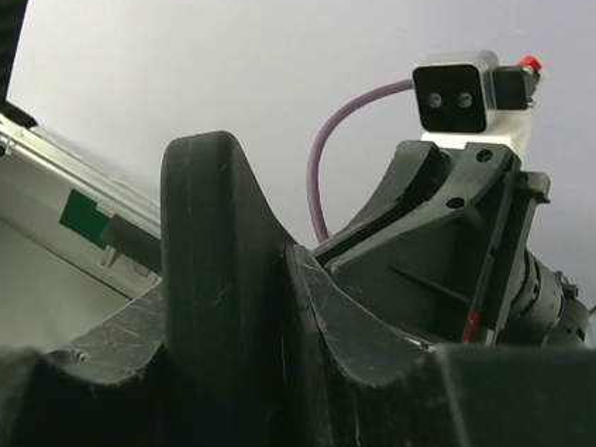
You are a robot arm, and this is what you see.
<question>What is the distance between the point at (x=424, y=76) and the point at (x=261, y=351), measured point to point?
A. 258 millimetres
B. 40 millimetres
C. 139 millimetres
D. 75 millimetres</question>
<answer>A</answer>
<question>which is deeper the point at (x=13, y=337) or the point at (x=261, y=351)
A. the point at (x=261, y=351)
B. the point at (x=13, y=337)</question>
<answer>B</answer>
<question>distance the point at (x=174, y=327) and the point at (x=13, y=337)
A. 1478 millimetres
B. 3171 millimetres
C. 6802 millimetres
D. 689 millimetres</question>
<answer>B</answer>
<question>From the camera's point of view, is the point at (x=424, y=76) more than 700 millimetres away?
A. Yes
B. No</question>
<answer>B</answer>
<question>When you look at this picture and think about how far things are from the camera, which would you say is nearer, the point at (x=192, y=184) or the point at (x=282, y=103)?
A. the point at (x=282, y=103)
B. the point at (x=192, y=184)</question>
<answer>B</answer>
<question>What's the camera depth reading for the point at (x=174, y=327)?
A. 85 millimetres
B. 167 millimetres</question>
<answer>A</answer>
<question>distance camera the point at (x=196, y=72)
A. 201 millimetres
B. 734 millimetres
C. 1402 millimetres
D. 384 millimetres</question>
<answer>B</answer>
